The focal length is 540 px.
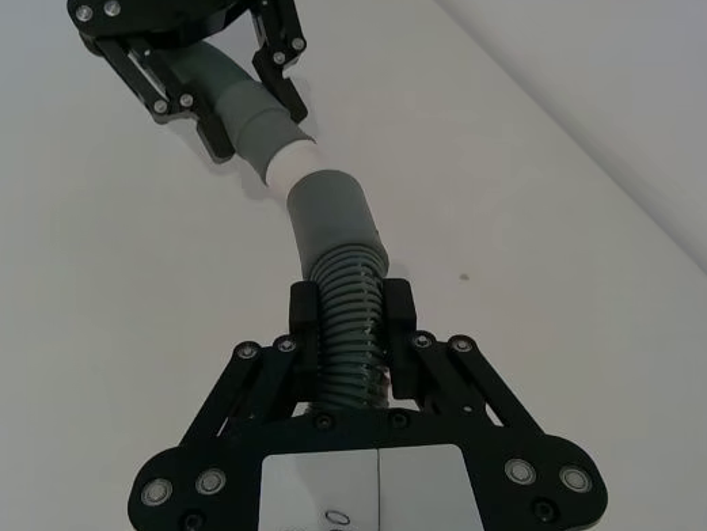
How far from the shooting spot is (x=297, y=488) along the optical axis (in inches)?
4.13

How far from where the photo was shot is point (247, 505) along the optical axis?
10.2 cm

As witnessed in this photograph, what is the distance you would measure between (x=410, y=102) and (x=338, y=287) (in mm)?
238

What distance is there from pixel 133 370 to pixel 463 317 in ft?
0.555

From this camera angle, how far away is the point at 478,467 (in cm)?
11.1

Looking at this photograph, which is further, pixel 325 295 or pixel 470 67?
pixel 470 67

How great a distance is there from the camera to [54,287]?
0.259 m

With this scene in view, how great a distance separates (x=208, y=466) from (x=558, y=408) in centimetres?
21.6

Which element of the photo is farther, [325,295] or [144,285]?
[144,285]

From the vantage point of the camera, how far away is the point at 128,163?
0.297 metres

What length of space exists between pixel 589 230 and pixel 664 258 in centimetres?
4.8

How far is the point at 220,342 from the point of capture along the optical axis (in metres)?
0.263

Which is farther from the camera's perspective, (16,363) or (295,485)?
(16,363)

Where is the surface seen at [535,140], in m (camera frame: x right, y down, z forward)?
(0.124, -0.086, 0.365)

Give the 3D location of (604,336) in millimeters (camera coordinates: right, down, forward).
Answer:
(138, 39, 301)

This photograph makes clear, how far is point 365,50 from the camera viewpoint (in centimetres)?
38.4

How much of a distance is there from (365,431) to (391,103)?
287mm

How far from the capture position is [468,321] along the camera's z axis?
290 mm

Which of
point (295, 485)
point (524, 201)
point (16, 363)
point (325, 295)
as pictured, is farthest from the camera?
point (524, 201)

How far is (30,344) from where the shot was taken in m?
0.245

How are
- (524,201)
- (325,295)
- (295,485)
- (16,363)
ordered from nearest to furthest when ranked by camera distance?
(295,485)
(325,295)
(16,363)
(524,201)

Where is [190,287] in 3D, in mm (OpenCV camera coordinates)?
(-84, 11, 273)

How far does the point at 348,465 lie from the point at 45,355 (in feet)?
0.649
